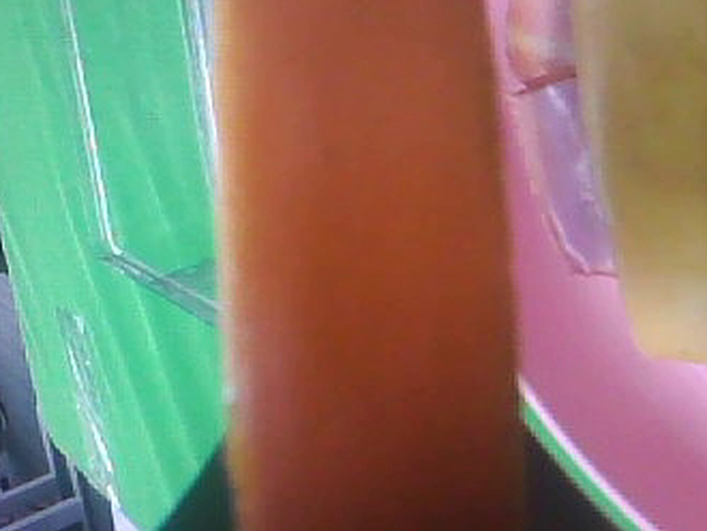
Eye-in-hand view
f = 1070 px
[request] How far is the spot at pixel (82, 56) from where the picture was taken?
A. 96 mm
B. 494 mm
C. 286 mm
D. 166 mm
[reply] B
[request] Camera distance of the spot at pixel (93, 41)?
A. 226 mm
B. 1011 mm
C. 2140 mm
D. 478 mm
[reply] D
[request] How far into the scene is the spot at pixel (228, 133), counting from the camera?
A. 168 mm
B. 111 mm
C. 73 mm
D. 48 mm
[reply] C
